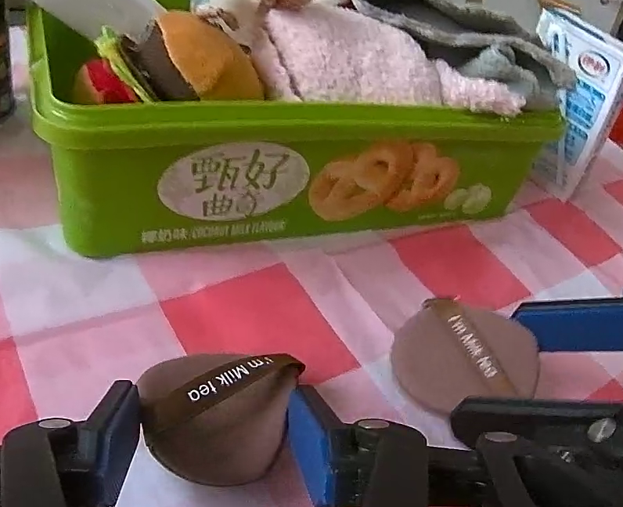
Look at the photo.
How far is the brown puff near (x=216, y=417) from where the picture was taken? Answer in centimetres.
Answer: Close to 14.1 cm.
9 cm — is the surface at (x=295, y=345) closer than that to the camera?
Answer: no
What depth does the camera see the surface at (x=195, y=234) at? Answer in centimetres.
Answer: 23.0 cm or so.
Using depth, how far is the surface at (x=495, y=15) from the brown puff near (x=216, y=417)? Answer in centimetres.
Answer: About 21.8 cm, straight-line.
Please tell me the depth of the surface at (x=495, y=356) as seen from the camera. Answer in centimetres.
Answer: About 18.6 cm from the camera.
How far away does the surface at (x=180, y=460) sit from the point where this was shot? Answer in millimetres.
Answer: About 139 mm.
